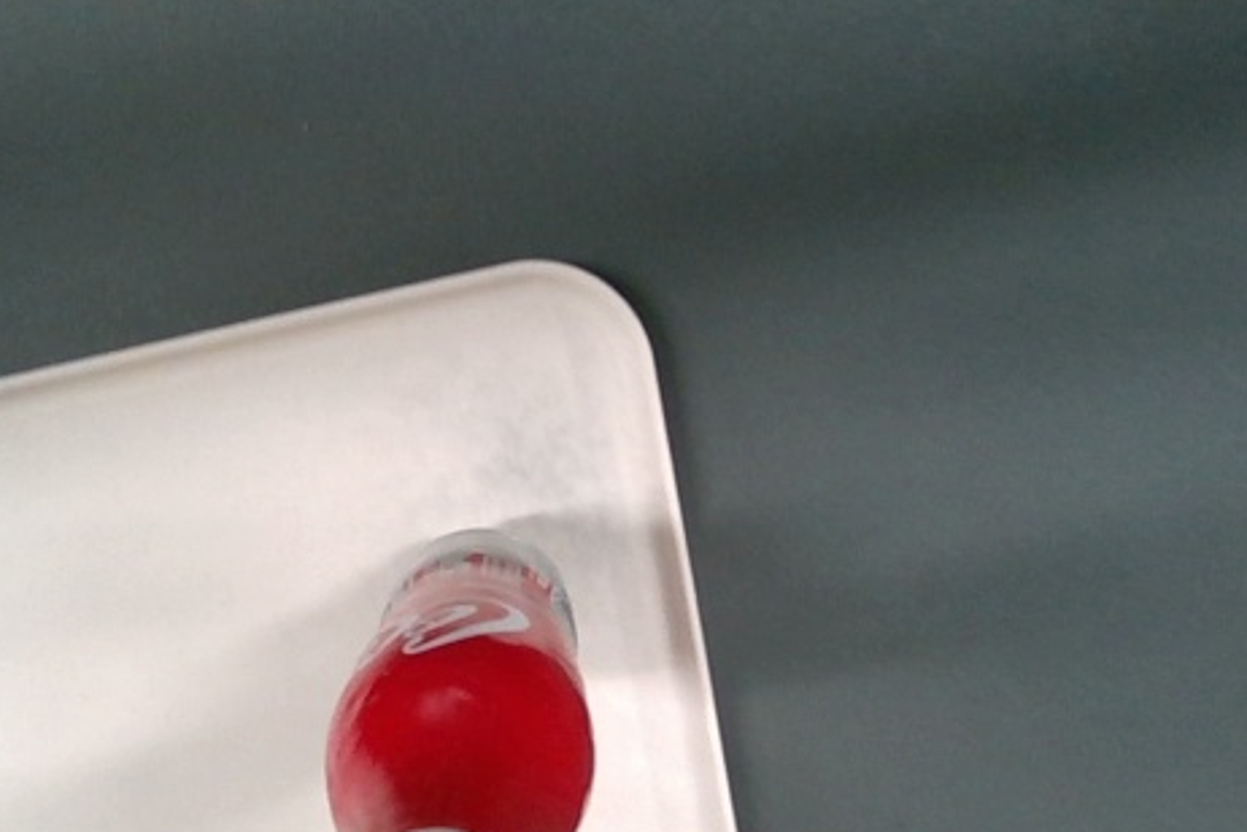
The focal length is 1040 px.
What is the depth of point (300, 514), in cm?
32.3
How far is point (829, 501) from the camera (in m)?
0.315
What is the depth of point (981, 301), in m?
0.301
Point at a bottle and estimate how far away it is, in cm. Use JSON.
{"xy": [457, 728], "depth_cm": 17.3}
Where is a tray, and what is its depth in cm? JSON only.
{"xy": [22, 679], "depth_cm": 33.9}
